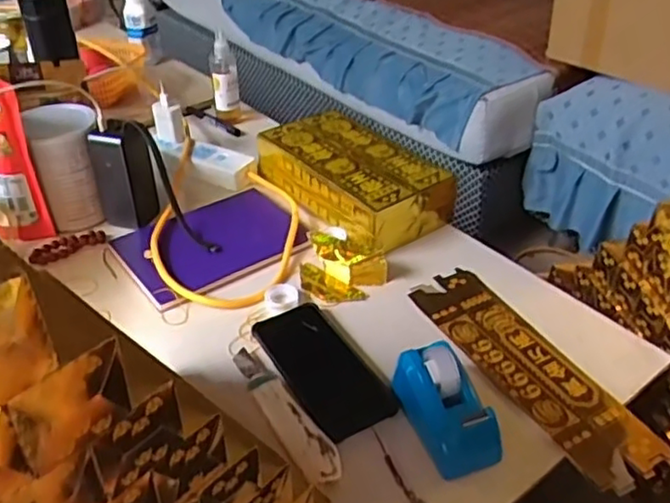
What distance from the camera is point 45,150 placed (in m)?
0.77

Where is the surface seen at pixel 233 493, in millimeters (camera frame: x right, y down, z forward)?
(-56, 132, 358)

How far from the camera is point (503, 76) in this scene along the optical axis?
142.6 centimetres

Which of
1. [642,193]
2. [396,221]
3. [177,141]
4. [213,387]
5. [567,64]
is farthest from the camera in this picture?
[567,64]

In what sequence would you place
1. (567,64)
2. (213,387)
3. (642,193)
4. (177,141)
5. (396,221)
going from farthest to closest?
(567,64), (642,193), (177,141), (396,221), (213,387)

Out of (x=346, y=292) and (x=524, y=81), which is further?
(x=524, y=81)

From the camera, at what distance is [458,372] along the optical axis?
0.56m

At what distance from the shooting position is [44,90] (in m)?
0.82

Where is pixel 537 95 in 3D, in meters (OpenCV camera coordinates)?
(0.451, -0.346, 1.467)

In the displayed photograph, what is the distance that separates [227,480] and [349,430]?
0.811 ft

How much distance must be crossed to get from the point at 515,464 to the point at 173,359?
343 millimetres

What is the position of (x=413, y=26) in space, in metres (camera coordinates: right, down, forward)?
(0.197, -0.569, 1.664)

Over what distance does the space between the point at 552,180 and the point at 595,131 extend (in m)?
0.17

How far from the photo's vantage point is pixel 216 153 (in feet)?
3.10

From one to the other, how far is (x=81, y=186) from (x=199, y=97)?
0.41m

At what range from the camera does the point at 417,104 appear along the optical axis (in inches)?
58.58

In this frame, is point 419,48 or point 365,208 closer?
point 365,208

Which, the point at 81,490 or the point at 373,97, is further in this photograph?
the point at 373,97

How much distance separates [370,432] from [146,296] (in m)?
0.30

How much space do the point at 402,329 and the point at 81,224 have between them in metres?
0.44

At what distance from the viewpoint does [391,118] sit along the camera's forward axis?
157.9 centimetres

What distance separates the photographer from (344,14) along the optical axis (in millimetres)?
1761

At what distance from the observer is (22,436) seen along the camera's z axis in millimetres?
226
